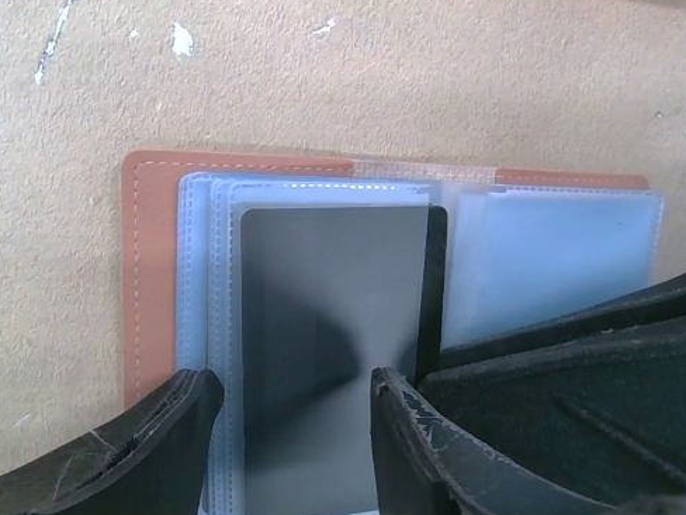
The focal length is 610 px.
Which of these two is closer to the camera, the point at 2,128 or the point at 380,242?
the point at 2,128

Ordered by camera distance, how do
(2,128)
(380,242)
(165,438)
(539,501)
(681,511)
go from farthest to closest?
(380,242) > (2,128) > (165,438) > (539,501) > (681,511)

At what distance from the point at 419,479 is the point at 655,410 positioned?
76 mm

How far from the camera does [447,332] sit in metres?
0.17

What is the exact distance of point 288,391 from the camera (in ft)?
0.51

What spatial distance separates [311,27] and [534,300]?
99 millimetres

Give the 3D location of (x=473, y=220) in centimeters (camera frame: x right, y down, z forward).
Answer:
(3.6, -1.0, 17.1)

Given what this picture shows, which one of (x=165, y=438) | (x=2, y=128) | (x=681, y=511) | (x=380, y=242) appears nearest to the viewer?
(x=681, y=511)

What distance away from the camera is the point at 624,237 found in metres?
0.19

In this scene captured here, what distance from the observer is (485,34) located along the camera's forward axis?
17.4 cm

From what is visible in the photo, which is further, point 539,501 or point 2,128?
point 2,128

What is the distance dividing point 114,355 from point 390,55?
106 mm

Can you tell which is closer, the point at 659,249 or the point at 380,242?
the point at 380,242

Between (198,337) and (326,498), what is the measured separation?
0.195 ft

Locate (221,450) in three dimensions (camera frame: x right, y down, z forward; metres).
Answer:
(-0.032, 0.050, 0.153)

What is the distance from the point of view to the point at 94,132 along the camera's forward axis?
0.14 metres

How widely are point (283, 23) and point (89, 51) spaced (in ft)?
0.15

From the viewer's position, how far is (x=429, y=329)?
167mm

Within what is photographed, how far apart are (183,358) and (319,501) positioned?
5.7cm

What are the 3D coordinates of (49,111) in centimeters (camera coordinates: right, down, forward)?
(-6.7, -3.3, 13.6)

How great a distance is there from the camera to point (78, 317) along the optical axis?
14.4cm

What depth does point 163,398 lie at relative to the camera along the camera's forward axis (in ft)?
0.37

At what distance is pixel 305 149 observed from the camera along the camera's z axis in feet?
0.52
